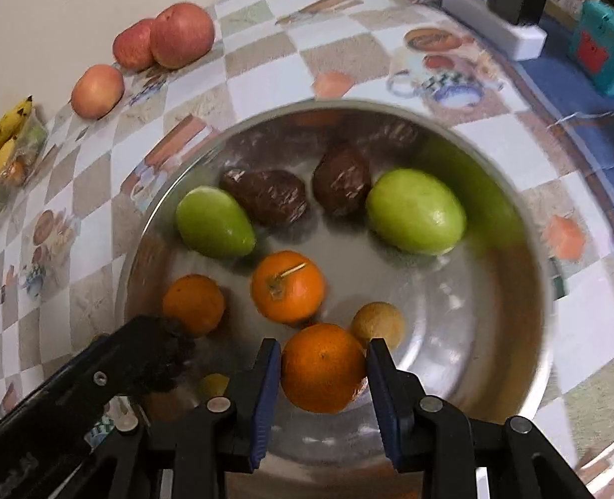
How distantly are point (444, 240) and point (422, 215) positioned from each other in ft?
0.052

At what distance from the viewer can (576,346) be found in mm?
117

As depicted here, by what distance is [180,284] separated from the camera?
0.155 m

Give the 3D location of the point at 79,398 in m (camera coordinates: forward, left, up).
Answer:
(0.064, 0.069, -0.042)

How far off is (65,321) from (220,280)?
0.172 meters

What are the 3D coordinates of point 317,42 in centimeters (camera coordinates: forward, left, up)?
(22.6, -0.7, 18.4)

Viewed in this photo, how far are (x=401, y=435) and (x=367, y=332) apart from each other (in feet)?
0.222

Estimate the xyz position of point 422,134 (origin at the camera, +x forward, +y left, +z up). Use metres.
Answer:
(0.153, -0.063, 0.065)

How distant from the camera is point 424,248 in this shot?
0.450ft

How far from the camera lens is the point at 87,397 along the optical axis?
0.223 feet

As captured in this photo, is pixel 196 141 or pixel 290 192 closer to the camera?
pixel 290 192

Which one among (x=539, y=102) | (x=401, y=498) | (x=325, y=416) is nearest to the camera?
(x=401, y=498)

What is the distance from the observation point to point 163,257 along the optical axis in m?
0.178

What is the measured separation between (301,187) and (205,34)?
0.237m

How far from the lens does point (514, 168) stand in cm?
16.0

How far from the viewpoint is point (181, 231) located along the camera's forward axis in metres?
0.169

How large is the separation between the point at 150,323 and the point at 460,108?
0.229m

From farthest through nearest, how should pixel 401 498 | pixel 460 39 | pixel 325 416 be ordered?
pixel 460 39, pixel 325 416, pixel 401 498

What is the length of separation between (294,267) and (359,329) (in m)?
0.041

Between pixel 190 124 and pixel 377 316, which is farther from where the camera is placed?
pixel 190 124

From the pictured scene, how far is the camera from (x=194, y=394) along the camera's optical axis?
156 millimetres

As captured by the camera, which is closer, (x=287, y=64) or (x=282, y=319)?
(x=282, y=319)

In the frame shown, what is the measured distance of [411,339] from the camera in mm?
145
